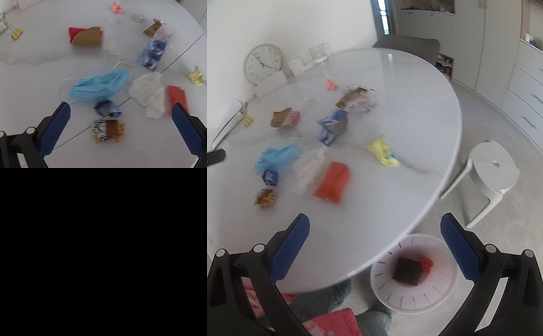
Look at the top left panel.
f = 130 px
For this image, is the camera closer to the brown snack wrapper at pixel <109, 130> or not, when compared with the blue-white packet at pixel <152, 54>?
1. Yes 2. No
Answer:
1. Yes
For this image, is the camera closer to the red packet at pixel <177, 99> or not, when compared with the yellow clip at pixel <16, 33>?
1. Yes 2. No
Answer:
1. Yes
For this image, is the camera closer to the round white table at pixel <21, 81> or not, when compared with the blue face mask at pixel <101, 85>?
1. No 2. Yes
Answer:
1. No
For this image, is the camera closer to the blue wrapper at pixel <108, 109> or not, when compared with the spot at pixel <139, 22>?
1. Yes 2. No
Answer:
1. Yes
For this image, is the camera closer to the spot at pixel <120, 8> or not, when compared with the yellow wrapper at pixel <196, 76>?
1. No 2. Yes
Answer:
1. No
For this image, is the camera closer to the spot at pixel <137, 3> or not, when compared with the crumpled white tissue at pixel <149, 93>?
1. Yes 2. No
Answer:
2. No
